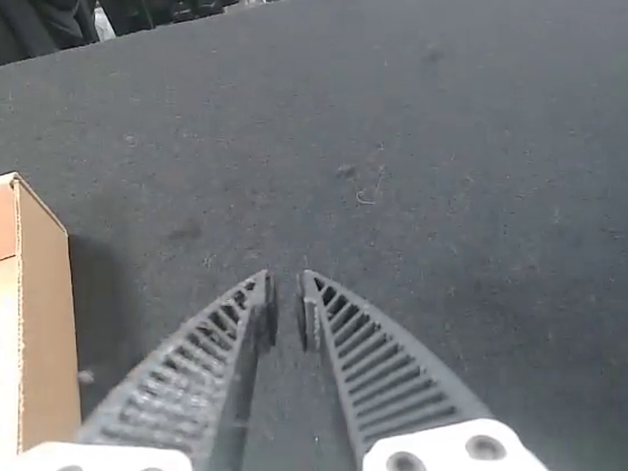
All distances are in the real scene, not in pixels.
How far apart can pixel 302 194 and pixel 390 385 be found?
7.09 inches

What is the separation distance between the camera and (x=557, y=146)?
0.864ft

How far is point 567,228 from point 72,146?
0.27 m

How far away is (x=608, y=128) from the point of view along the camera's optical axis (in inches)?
10.45

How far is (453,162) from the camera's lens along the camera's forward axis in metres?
0.27

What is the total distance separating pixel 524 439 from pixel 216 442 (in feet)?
0.50

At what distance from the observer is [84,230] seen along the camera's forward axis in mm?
272

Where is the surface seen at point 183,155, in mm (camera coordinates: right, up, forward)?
(-74, 45, 292)

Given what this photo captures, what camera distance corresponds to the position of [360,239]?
0.25 meters

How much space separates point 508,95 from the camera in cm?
28.6

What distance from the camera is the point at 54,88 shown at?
0.33 meters

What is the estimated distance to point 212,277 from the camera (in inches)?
9.77

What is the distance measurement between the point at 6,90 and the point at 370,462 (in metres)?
0.36

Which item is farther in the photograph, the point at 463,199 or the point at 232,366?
the point at 463,199

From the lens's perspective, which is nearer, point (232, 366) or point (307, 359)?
point (232, 366)

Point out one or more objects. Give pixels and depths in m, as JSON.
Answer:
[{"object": "black tabletop", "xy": [476, 121], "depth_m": 0.279}]

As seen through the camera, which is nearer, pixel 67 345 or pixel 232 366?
pixel 232 366

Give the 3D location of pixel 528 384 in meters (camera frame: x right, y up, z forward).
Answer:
(0.085, -0.059, 0.205)
